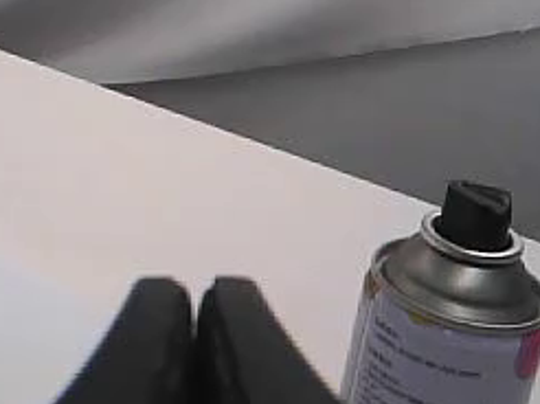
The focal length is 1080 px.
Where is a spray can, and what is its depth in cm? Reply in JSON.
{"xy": [444, 363], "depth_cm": 34.2}
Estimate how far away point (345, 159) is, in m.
1.123
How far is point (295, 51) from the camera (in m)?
1.108
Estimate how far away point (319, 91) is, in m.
1.112
